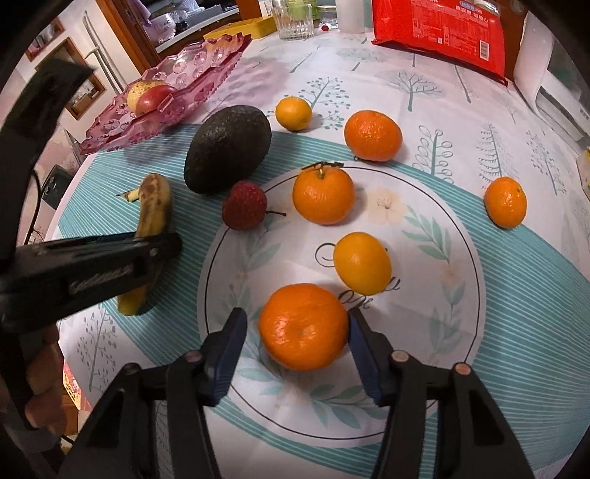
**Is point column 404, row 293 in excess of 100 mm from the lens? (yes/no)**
yes

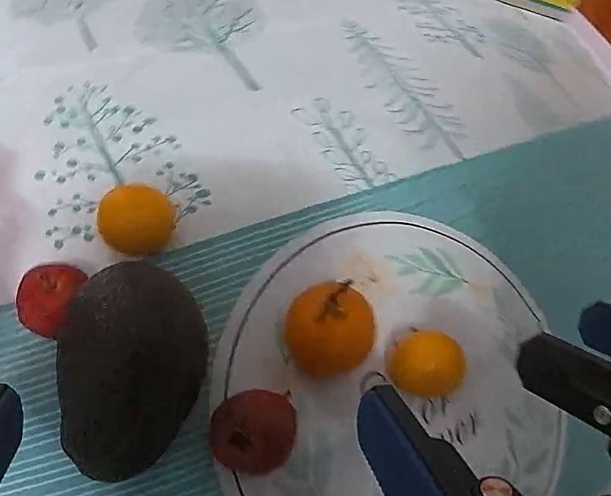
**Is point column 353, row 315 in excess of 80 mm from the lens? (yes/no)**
yes

